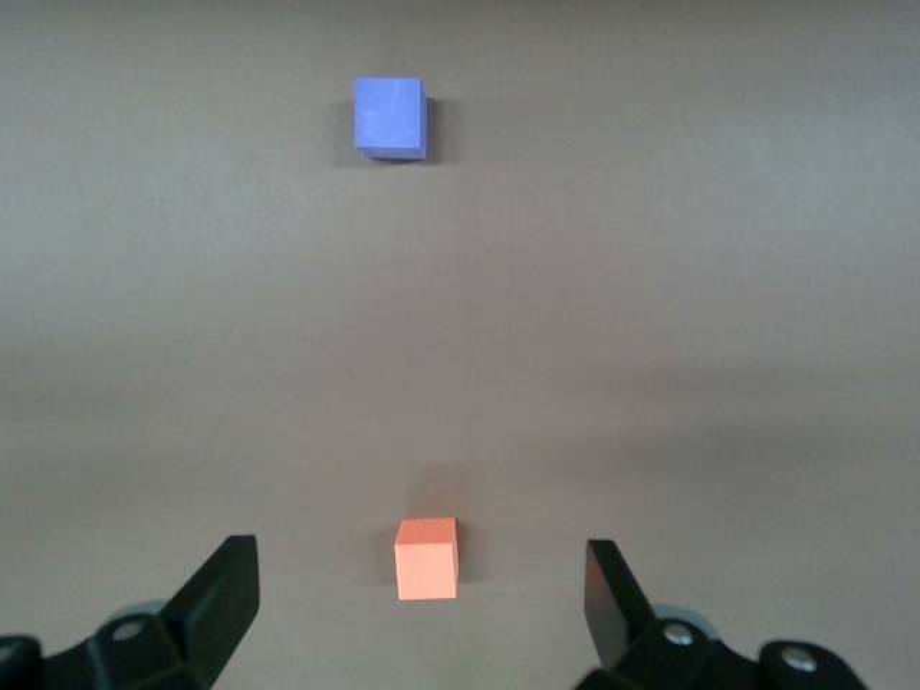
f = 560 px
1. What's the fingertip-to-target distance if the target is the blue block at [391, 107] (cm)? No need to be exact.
Around 43 centimetres, I'd say.
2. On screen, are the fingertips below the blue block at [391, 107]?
Yes.
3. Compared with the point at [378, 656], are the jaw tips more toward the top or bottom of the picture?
The jaw tips are nearer the top of the picture than the point at [378, 656].
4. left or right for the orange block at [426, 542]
From what I can see, left.
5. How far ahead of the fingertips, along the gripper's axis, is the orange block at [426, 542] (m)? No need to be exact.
About 0.40 metres, forward only.
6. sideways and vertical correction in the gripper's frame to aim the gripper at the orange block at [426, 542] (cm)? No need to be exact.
The gripper should go 2 centimetres left and 19 centimetres down.
